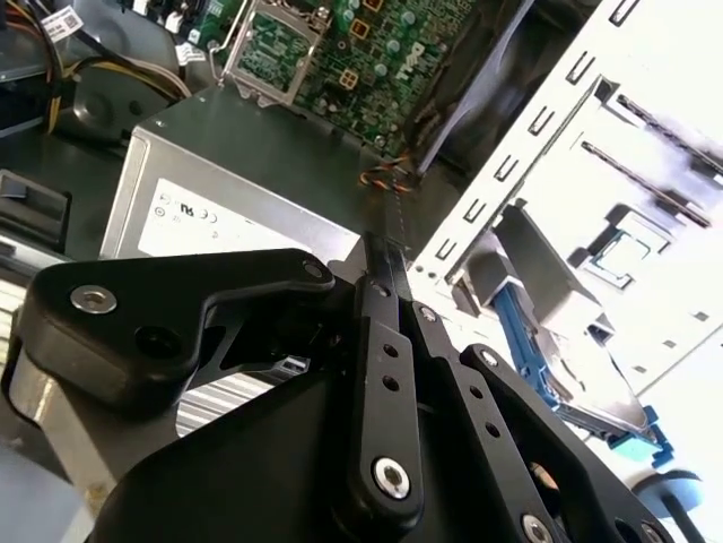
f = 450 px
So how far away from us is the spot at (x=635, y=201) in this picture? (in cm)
36.5 cm
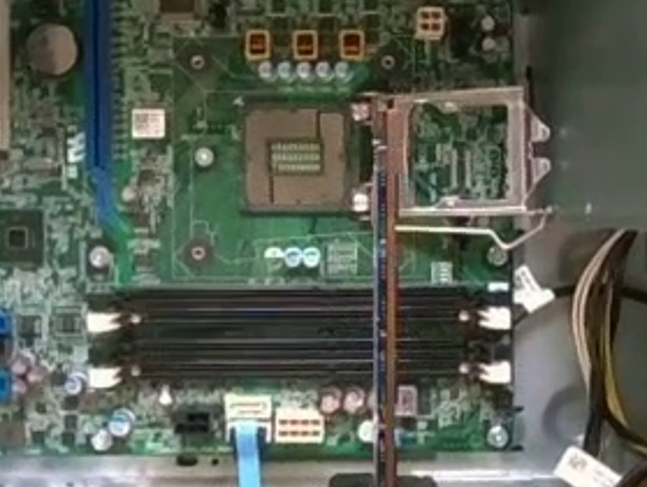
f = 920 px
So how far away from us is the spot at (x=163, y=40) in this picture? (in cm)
35.9 cm
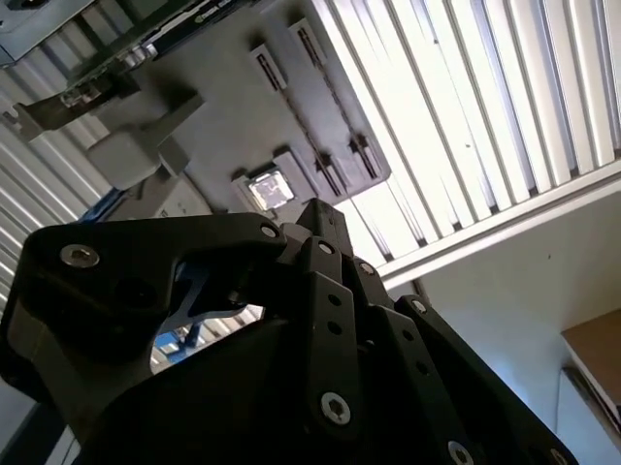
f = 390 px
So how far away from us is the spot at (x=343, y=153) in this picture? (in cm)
34.9 cm
